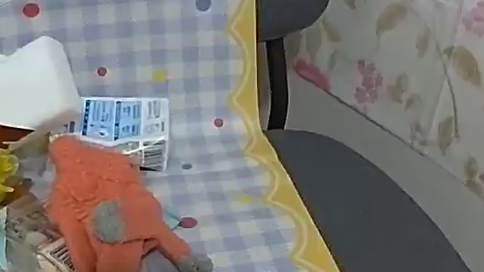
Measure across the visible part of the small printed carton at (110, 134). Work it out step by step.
True size ~ 8.4 cm
Edges: (75, 134), (169, 134)
Apparent size = 169 - 75 = 94 px
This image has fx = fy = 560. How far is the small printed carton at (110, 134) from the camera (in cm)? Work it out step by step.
Distance from the camera = focal length * true size / apparent size = 560 * 8.4 / 94 = 50.0 cm
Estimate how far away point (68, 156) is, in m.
0.427
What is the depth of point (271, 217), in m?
0.437
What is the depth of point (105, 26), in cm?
49.8
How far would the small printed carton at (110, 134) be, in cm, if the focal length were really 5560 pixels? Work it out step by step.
Distance from the camera = focal length * true size / apparent size = 5560 * 8.4 / 94 = 496.9 cm
